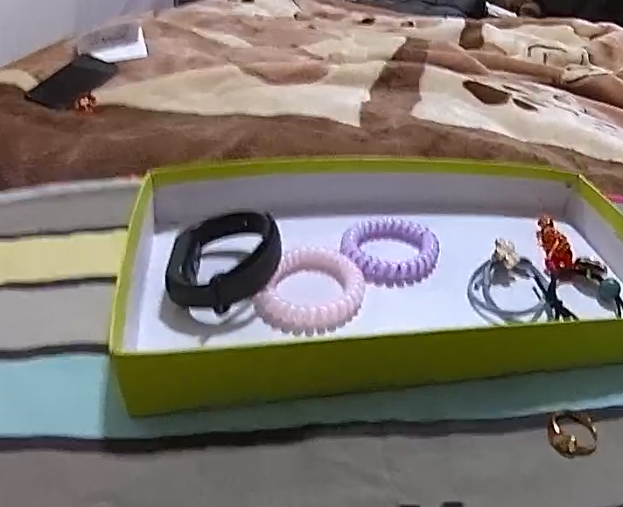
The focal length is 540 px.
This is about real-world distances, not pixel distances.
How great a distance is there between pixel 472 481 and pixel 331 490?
0.05 metres

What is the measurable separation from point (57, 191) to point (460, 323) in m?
0.28

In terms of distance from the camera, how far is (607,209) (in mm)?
306

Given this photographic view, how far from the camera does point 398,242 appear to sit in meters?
0.30

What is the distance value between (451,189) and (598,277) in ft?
0.35

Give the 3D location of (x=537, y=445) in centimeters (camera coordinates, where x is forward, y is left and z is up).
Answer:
(18.5, -8.7, -7.3)

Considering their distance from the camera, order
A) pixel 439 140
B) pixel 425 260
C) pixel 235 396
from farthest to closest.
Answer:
pixel 439 140 → pixel 425 260 → pixel 235 396

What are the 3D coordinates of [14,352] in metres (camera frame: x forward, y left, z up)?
(0.221, 0.140, -0.036)

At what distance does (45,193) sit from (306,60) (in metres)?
0.61

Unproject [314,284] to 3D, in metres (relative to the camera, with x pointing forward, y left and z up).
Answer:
(0.261, -0.002, -0.015)

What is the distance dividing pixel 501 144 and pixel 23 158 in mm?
568

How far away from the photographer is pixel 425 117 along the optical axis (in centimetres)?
70.3

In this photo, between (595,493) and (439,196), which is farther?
(439,196)

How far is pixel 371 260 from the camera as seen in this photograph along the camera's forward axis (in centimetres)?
26.8

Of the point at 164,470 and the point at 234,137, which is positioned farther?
the point at 234,137

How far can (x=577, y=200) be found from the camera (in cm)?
33.3

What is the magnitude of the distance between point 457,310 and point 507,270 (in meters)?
0.05

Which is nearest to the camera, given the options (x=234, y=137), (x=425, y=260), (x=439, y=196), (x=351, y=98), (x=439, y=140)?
(x=425, y=260)

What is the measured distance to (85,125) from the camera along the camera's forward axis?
62.2 cm

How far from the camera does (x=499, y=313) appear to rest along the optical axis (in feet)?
0.81

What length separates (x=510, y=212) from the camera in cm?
34.0

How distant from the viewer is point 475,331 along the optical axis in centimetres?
19.6

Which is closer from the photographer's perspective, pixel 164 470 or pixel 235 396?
pixel 164 470
